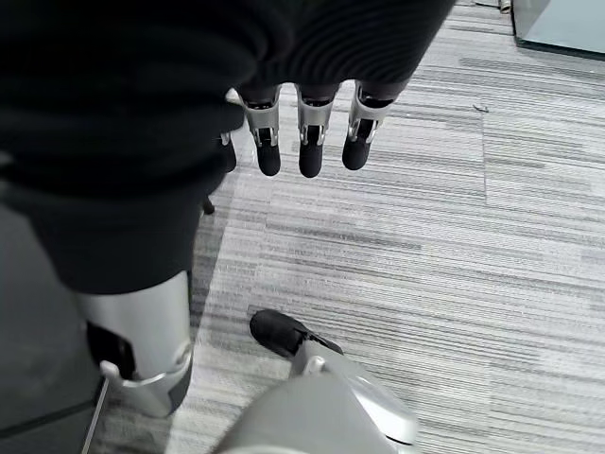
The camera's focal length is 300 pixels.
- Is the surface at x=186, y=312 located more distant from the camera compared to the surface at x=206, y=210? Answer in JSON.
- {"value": false}
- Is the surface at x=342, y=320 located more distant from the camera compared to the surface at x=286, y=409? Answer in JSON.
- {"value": true}
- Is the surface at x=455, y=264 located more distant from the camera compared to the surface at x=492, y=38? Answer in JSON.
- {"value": false}
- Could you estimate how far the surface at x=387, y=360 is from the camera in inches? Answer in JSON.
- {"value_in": 21.1}
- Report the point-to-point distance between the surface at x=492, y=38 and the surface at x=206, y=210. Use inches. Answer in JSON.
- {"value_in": 32.5}
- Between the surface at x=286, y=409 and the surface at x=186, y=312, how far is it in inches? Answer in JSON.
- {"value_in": 3.8}
